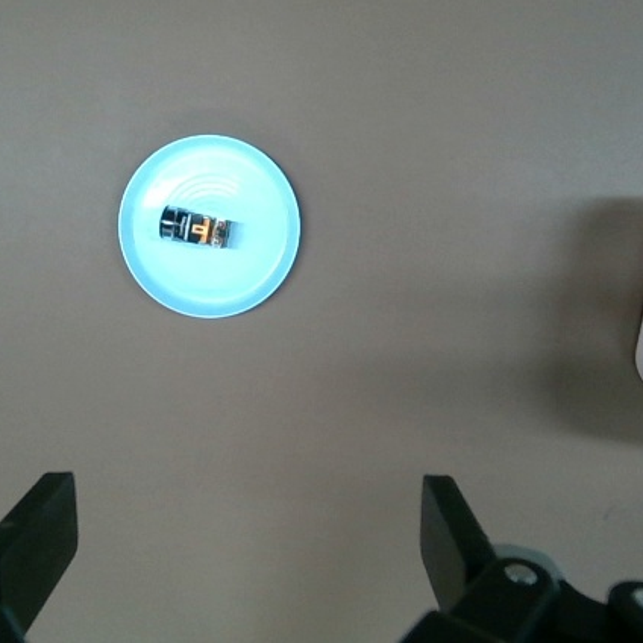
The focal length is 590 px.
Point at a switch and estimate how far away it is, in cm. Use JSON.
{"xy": [199, 229], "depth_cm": 59.2}
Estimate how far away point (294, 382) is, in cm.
63.1
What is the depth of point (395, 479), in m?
0.638
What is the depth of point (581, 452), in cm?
63.0
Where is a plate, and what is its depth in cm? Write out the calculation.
Pixel: (214, 282)
Edge pixels: (117, 226), (301, 226)
Span in the image = 301 - 117 = 184 px
True span: about 18.7 cm
Distance from the camera = focal length * true span / span in the image = 590 * 18.7 / 184 = 60.0 cm
